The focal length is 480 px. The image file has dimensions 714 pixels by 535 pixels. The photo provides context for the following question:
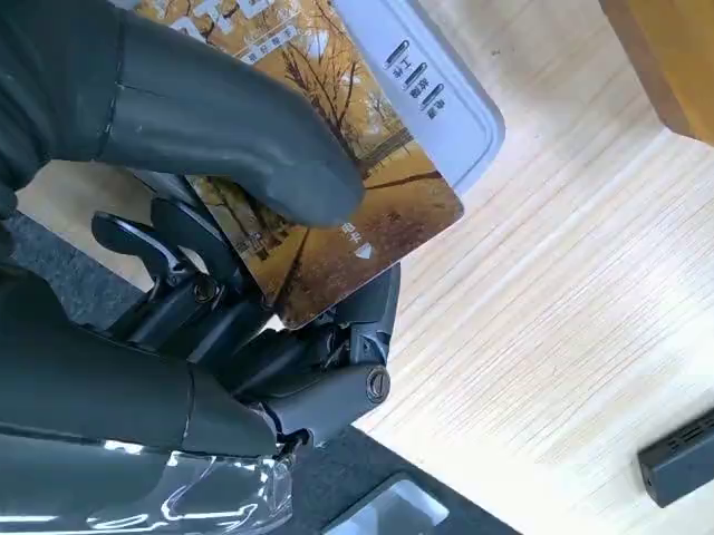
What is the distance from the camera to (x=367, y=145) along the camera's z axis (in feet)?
0.407

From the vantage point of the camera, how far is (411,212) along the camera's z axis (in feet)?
0.411

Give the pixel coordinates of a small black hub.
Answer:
[695, 451]

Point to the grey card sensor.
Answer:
(431, 106)

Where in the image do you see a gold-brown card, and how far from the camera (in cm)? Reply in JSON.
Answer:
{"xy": [387, 214], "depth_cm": 12.5}

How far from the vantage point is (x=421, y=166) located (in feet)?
0.410

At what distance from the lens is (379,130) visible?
0.408ft

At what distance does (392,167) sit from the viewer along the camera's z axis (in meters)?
0.125
